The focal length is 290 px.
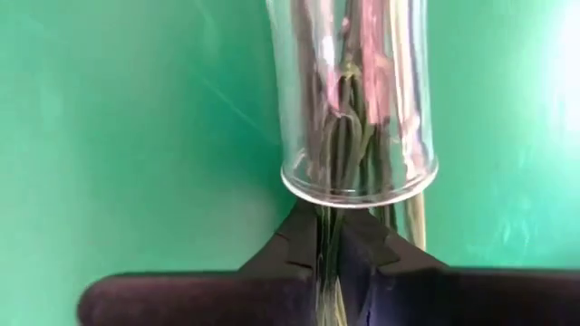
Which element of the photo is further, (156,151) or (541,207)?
(541,207)

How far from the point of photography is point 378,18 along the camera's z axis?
4.17 inches

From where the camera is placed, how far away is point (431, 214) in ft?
0.491

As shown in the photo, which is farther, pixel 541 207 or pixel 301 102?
pixel 541 207

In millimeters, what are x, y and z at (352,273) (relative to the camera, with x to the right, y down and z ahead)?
(16, 28, 73)

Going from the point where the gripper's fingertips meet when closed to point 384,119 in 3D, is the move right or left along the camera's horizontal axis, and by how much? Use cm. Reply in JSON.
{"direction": "right", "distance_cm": 2.8}

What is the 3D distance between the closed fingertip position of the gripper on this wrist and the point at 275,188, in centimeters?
2.2

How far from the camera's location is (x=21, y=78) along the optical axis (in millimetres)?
88

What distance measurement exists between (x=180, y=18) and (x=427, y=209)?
0.446 ft

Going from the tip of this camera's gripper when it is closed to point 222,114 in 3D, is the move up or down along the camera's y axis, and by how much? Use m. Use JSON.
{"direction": "up", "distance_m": 0.035}

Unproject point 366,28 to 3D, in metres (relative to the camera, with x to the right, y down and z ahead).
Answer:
(0.028, -0.048, 0.106)

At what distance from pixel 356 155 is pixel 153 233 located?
0.279ft

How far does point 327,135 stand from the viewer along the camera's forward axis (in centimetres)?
11.3

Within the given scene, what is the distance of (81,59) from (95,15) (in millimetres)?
14

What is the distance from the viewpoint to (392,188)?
11.9 cm

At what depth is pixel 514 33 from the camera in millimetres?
127

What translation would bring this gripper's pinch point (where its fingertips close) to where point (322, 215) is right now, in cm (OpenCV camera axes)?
(0.0, 0.0, -1.2)

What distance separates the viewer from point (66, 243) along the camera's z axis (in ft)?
0.355

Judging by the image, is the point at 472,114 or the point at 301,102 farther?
the point at 472,114

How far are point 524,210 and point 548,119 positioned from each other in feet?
0.175

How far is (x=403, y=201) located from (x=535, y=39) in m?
0.092

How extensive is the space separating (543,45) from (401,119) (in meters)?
0.078

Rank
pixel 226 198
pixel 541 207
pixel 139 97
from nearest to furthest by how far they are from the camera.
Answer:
pixel 139 97 → pixel 226 198 → pixel 541 207

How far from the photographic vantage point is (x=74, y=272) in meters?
0.113

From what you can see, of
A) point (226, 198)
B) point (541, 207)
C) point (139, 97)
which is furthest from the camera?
point (541, 207)

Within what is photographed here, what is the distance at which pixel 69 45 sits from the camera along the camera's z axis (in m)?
0.088

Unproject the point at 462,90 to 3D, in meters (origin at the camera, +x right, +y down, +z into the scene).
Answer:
(0.077, -0.031, 0.130)
